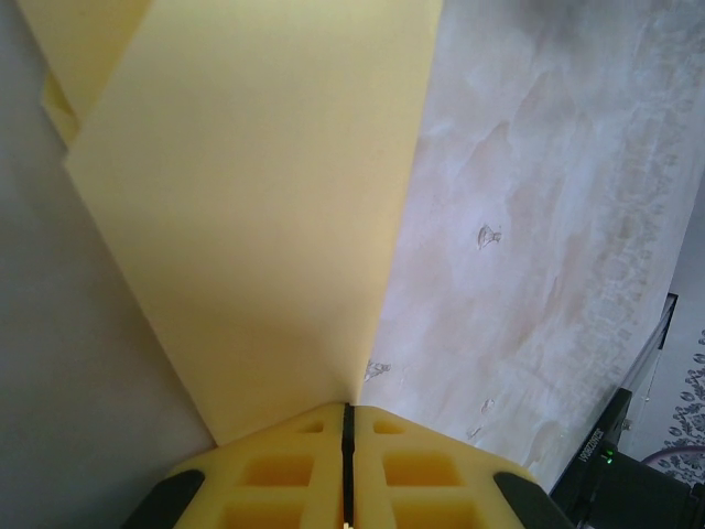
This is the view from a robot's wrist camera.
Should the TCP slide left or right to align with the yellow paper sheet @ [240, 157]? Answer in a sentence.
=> Aligning the TCP with the yellow paper sheet @ [240, 157] requires a shift to the left.
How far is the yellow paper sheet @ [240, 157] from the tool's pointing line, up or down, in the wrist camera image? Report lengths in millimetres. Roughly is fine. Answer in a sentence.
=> To line the gripper up with the yellow paper sheet @ [240, 157] in its own frame, it must move 60 mm up.
